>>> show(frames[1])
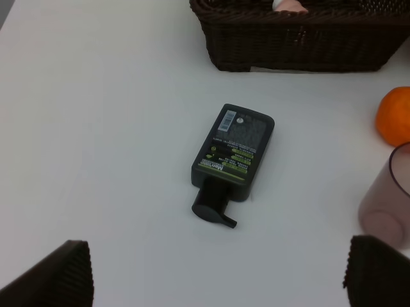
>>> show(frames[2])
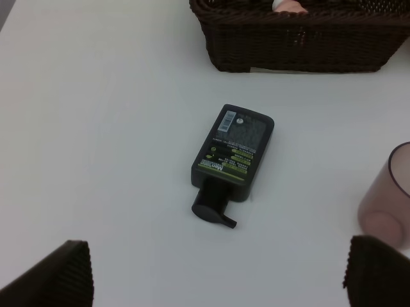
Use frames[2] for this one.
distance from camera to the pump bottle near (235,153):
41 cm
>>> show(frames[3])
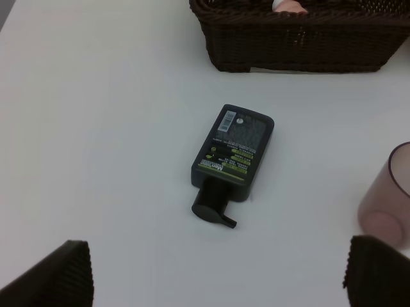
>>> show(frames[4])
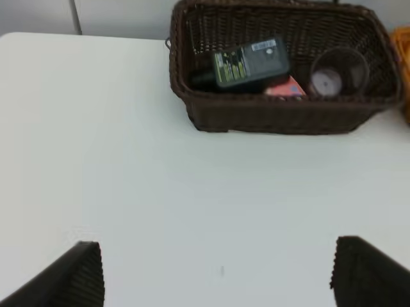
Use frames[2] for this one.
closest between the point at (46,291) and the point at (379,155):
the point at (46,291)
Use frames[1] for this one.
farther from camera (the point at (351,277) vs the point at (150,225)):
the point at (150,225)
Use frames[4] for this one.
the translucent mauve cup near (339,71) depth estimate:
56 cm
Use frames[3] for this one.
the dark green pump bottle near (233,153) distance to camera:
41 cm
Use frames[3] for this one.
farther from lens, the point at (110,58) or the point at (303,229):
the point at (110,58)
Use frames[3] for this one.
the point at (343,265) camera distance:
38 cm
